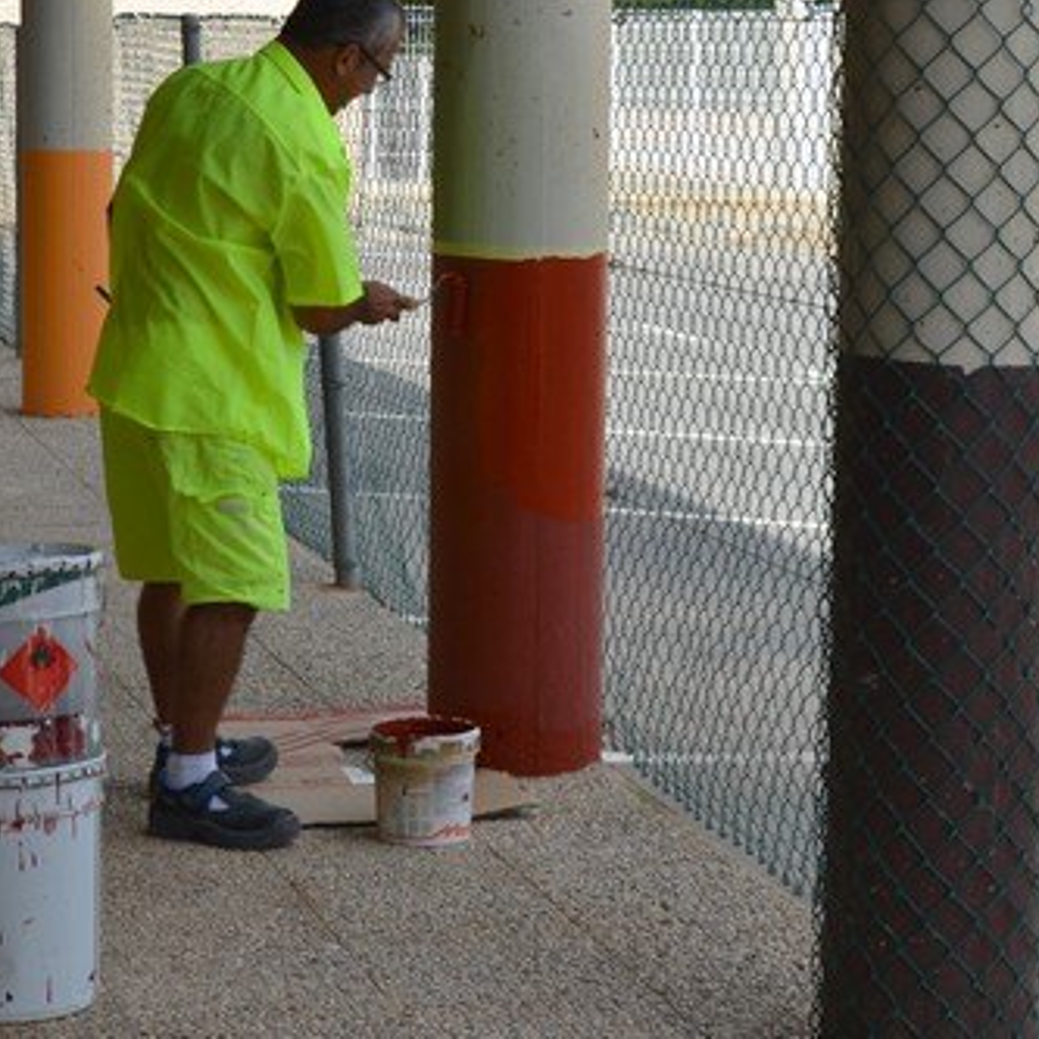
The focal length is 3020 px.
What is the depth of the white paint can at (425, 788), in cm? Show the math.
Opposite edges: (424, 714), (424, 846)
Physical span: about 29.4 cm
Span in the image = 846 - 714 = 132 px
Depth = focal length * physical span / span in the image = 3020 * 29.4 / 132 = 672.6 cm
